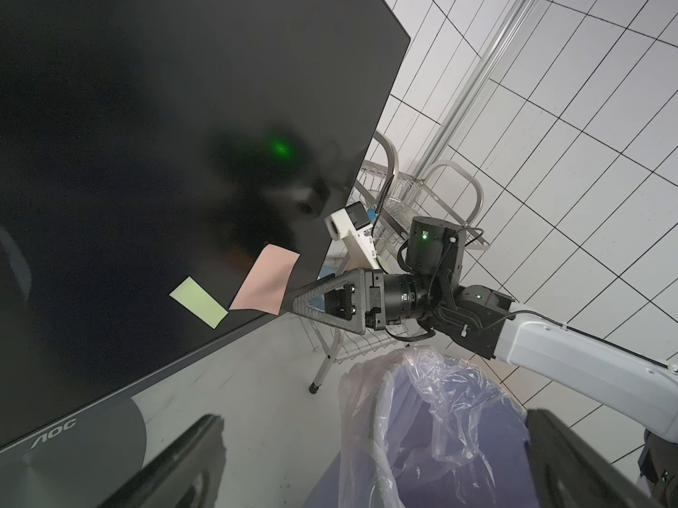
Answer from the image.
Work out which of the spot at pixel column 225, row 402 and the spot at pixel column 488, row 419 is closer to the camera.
spot at pixel column 488, row 419
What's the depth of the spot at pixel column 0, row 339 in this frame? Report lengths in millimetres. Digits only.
177
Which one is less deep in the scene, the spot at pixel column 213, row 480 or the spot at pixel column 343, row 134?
spot at pixel column 213, row 480
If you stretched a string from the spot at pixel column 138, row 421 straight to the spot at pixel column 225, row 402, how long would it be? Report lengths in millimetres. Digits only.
113
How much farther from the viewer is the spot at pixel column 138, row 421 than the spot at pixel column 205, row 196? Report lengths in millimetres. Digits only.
189
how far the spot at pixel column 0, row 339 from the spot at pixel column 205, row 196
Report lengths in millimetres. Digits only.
128
